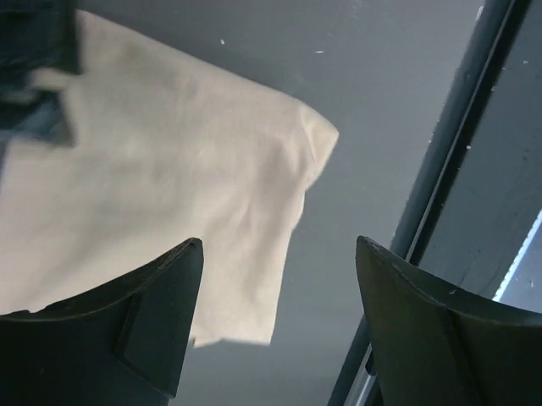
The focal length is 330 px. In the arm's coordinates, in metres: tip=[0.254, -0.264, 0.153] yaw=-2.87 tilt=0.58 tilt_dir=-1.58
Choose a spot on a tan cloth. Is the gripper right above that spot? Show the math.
Tan cloth: pixel (189, 150)
Going straight down, the gripper lands at: (253, 183)
Offset right in the picture ≈ -0.046 m
Offset up in the picture ≈ 0.027 m
Picture right, in the arm's axes = (cos(yaw), sin(yaw)) = (cos(-2.87), sin(-2.87)) = (-0.963, -0.268)
Picture up, in the arm's axes = (-sin(yaw), cos(yaw)) = (0.268, -0.963)
Move = offset right · picture right + offset up · picture up = -0.046 · (-0.963, -0.268) + 0.027 · (0.268, -0.963) = (0.052, -0.014) m
New position = tip + move = (0.254, -0.264) + (0.052, -0.014) = (0.306, -0.278) m
Length of the move = √(0.052² + (-0.014)²) = 0.054 m
Lined up (within 0.02 m)? 0.054 ≥ 0.02, so no
